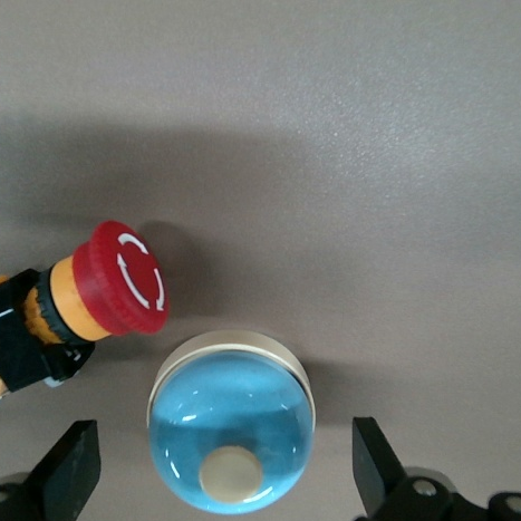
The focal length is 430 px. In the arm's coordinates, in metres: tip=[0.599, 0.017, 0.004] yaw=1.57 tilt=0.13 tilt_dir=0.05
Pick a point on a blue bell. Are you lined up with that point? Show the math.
Blue bell: pixel (231, 435)
Spot straight below the gripper: (225, 426)
Error right in the picture ≈ 0.003 m
Error up in the picture ≈ 0.013 m, ignoring height (the point only appears below the landing spot because of the viewpoint)
Picture right, in the arm's axes = (cos(yaw), sin(yaw)) = (cos(1.57), sin(1.57)) = (0.001, 1.000)
Picture up, in the arm's axes = (-sin(yaw), cos(yaw)) = (-1.000, 0.001)
Move = error right * picture right + error up * picture up = 0.003 * (0.001, 1.000) + 0.013 * (-1.000, 0.001) = (-0.013, 0.003) m
Target = tip + move = (0.599, 0.017) + (-0.013, 0.003) = (0.586, 0.020) m
Length of the move = sqrt((-0.013)^2 + 0.003^2) = 0.013 m
Lined up (within 0.02 m)? 0.013 < 0.02, so yes
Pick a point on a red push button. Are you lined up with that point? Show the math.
Red push button: pixel (124, 280)
Spot straight below the gripper: (225, 426)
Error right in the picture ≈ -0.028 m
Error up in the picture ≈ 0.063 m
Picture right, in the arm's axes = (cos(yaw), sin(yaw)) = (cos(1.57), sin(1.57)) = (0.001, 1.000)
Picture up, in the arm's axes = (-sin(yaw), cos(yaw)) = (-1.000, 0.001)
Move = error right * picture right + error up * picture up = -0.028 * (0.001, 1.000) + 0.063 * (-1.000, 0.001) = (-0.063, -0.028) m
Target = tip + move = (0.599, 0.017) + (-0.063, -0.028) = (0.536, -0.011) m
Length of the move = sqrt((-0.063)^2 + (-0.028)^2) = 0.069 m
Lined up (within 0.02 m)? 0.069 >= 0.02, so no
